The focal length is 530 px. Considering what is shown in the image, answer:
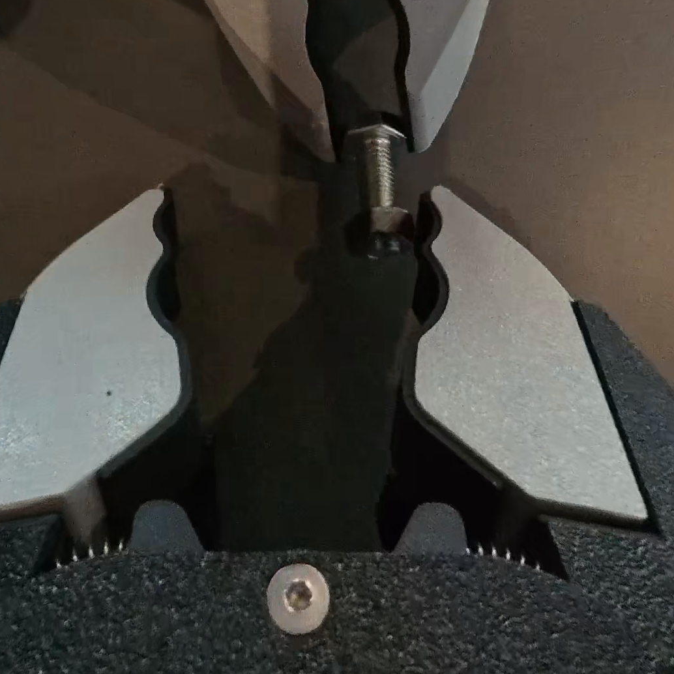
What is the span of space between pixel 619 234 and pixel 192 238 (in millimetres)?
121

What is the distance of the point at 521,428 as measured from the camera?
0.074 metres

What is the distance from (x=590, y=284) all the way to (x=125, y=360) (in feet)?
0.412

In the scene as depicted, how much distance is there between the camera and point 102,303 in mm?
87

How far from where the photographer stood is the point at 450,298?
0.091m

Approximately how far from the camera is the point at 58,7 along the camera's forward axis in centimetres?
14.6

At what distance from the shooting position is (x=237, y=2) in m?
0.112

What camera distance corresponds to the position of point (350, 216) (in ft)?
0.484

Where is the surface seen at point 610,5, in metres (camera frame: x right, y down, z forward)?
(0.089, -0.108, 0.159)

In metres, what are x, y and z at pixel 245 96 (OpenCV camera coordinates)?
(-0.028, -0.074, 0.148)

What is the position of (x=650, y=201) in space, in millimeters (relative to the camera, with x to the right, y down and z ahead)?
(90, -41, 153)

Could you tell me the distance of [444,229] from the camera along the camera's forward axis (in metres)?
0.107

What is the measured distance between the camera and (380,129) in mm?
131

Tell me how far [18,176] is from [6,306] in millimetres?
80

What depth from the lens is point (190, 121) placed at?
0.480 ft
